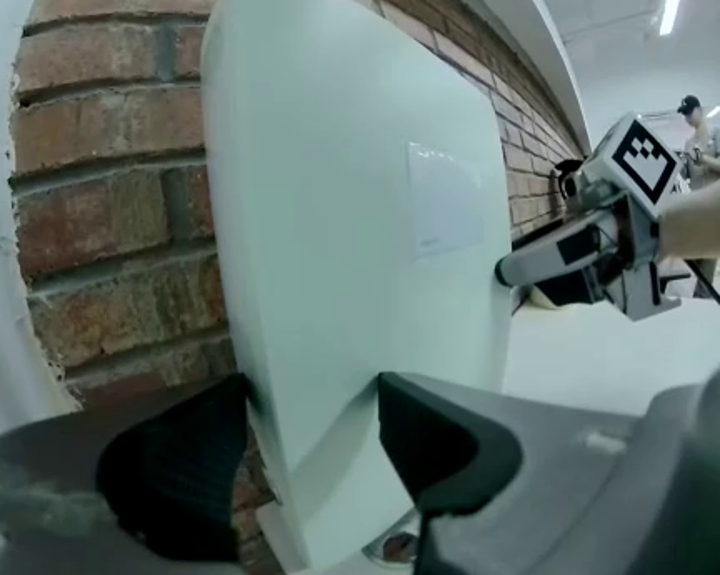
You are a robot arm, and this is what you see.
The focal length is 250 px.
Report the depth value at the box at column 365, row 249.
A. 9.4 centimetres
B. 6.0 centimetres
A
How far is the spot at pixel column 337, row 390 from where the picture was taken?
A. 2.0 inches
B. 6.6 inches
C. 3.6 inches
C
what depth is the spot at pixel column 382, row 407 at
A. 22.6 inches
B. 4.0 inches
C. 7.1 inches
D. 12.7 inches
B
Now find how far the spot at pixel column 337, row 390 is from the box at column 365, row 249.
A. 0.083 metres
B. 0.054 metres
B
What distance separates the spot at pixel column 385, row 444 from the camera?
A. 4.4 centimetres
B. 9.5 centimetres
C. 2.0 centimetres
B
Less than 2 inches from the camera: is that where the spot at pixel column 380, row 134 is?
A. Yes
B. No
B
